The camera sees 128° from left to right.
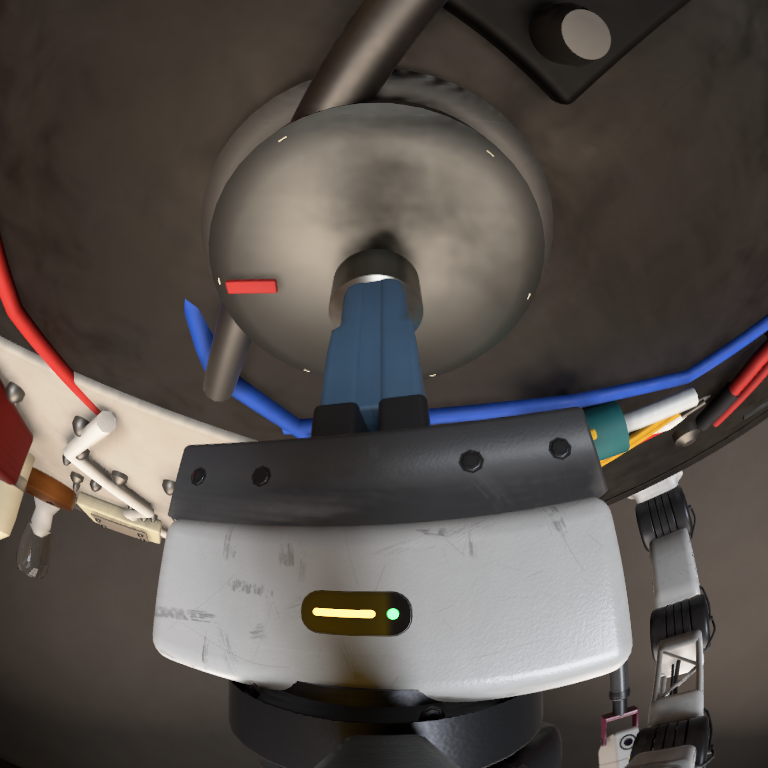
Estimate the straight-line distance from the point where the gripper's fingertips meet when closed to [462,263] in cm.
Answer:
6.0

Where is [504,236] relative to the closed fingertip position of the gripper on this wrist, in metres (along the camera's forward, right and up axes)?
(0.017, 0.057, 0.045)

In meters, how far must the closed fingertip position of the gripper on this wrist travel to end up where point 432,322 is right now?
0.068

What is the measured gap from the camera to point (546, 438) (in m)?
0.061

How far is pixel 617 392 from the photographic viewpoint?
0.978ft

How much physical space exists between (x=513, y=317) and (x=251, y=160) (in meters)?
0.161

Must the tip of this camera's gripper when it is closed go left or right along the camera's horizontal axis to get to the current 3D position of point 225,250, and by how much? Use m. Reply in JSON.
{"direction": "left", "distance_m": 0.078}

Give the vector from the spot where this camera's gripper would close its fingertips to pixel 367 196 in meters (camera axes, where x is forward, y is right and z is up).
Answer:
(0.002, -0.007, 0.055)

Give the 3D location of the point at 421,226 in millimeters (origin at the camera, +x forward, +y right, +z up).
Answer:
(143, 17, 71)

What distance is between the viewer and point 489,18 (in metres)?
0.078

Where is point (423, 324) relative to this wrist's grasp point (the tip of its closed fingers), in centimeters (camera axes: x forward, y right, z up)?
(6.3, 2.3, 0.9)

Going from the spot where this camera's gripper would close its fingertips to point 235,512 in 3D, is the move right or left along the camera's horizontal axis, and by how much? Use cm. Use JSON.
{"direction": "left", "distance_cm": 3.1}

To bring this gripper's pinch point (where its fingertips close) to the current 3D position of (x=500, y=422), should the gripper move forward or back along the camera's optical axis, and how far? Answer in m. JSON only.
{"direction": "back", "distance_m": 0.063}

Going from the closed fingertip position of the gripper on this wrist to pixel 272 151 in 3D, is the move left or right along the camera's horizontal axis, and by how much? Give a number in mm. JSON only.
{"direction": "left", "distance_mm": 45}

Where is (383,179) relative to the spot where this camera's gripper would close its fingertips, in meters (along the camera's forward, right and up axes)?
(-0.004, 0.000, 0.060)

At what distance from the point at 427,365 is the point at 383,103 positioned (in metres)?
0.155

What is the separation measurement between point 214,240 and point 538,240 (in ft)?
0.529

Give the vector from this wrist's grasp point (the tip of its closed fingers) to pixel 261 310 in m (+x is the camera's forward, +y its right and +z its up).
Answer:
(0.052, -0.068, 0.017)

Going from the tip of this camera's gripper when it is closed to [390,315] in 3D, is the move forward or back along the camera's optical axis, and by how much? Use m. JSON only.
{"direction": "back", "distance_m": 0.029}

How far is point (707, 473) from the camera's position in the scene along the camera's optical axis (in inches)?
54.26
